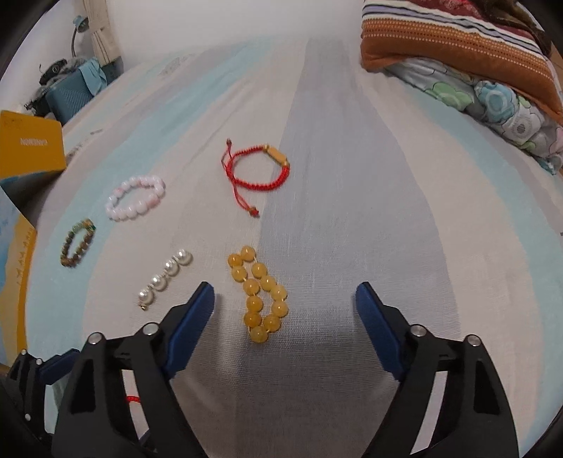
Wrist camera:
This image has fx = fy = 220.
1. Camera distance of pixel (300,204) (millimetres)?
174 millimetres from the camera.
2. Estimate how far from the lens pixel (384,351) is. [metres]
It's about 0.072 metres away.
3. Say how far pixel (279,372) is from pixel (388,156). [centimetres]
Just about 23.3 centimetres.
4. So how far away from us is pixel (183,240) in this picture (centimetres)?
Roughly 15.5 centimetres from the viewpoint.
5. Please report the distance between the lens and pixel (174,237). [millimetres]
Maybe 156 millimetres.
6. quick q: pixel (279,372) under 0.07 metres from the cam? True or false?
False.
